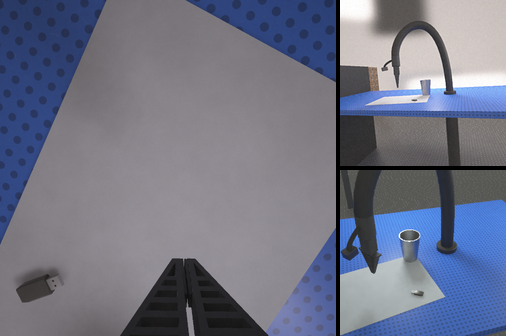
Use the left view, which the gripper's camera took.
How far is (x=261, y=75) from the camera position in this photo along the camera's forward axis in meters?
0.184

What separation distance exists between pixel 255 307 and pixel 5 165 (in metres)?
0.272

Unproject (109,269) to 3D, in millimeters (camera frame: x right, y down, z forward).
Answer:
(-56, 98, 213)

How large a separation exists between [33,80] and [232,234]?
0.226 m

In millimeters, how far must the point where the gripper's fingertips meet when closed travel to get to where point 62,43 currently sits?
201

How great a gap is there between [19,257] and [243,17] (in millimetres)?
298

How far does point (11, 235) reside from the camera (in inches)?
8.37

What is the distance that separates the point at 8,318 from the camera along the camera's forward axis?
22.5cm

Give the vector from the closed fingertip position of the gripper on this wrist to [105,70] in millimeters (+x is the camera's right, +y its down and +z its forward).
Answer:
(-62, -139, 61)

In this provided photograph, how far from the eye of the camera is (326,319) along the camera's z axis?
8.36 inches

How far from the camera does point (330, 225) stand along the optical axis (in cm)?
19.8

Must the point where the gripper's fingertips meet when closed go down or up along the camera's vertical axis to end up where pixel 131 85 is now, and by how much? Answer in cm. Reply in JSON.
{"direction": "up", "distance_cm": 12.7}

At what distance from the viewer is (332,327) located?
0.699 ft

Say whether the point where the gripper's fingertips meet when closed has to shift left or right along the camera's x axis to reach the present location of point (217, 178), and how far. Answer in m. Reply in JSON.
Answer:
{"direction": "right", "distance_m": 0.035}

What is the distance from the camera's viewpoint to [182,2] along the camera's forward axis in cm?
17.9

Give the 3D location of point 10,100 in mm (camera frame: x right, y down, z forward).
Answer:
(-141, -61, 197)

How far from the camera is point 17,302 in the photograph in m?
0.222

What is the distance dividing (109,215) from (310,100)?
0.203 metres

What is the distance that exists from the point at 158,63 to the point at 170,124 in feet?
0.169

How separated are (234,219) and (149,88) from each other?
0.139 metres

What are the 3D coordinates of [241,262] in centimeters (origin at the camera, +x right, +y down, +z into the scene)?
(6.9, 8.8, 20.6)

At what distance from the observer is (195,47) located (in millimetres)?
184
